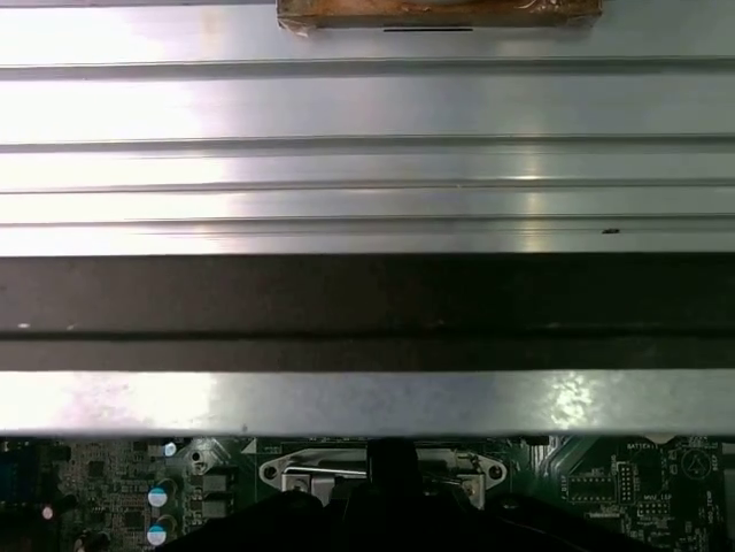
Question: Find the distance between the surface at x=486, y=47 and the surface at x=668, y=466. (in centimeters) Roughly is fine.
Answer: approx. 21 cm

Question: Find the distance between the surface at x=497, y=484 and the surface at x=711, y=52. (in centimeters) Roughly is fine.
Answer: approx. 24 cm

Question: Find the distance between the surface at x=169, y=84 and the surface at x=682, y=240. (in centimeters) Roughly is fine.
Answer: approx. 27 cm

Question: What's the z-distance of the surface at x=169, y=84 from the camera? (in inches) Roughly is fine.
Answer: approx. 9 in

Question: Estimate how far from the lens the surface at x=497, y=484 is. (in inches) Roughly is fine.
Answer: approx. 7 in

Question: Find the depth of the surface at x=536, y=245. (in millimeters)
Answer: approx. 229 mm

